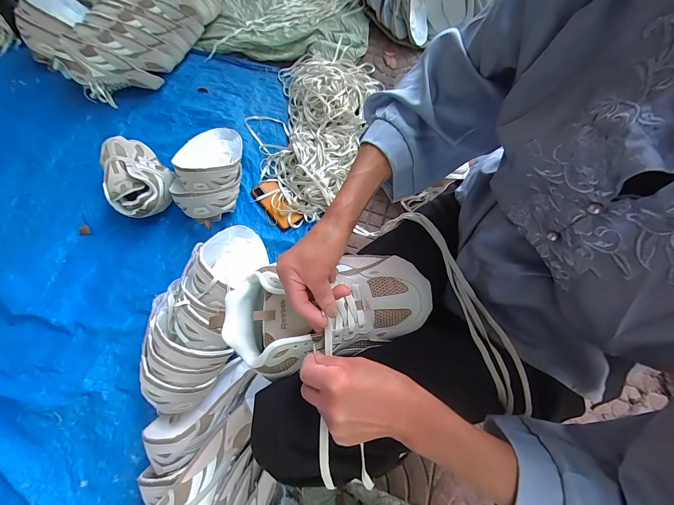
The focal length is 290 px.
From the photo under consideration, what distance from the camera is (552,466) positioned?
0.223 m

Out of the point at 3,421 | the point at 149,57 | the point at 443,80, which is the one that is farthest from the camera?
the point at 149,57

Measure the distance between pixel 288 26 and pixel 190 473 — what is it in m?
1.339

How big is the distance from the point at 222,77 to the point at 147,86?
0.750 ft

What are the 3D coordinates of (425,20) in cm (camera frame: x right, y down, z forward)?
(33.3, -87.4, 108.8)

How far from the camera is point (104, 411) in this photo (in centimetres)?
62.0

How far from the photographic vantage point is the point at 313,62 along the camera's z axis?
0.930 meters

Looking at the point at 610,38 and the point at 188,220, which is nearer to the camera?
the point at 610,38

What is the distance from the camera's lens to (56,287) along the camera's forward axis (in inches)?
27.82

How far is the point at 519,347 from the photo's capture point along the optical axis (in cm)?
34.1

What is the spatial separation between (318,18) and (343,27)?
0.109 meters

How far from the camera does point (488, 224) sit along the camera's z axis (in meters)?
0.345

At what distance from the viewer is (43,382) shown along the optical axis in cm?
63.4

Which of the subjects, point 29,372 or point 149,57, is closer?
point 29,372

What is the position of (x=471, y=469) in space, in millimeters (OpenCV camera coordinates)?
(106, 170, 227)

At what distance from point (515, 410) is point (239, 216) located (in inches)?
28.97

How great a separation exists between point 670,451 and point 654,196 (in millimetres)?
193

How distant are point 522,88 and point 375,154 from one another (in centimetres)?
13.9

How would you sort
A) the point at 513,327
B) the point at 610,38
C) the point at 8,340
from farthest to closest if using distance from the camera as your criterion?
the point at 8,340 → the point at 513,327 → the point at 610,38

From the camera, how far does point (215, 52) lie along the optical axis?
992mm

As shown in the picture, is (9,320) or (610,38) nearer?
(610,38)

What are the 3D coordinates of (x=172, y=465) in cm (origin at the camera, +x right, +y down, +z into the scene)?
(-27.8, 36.1, 49.1)

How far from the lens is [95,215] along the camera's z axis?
0.784m
